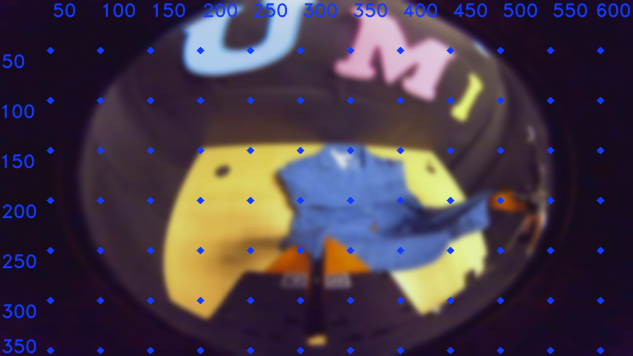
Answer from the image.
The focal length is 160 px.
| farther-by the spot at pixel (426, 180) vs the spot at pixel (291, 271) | 0.470 m |
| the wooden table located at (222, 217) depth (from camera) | 0.353 m |
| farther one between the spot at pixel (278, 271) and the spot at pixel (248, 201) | the spot at pixel (248, 201) |
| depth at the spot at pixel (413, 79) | 0.305 m |
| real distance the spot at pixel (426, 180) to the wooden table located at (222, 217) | 0.748 m |
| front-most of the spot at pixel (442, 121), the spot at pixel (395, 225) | the spot at pixel (395, 225) |
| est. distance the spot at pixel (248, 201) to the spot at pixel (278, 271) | 0.352 m |
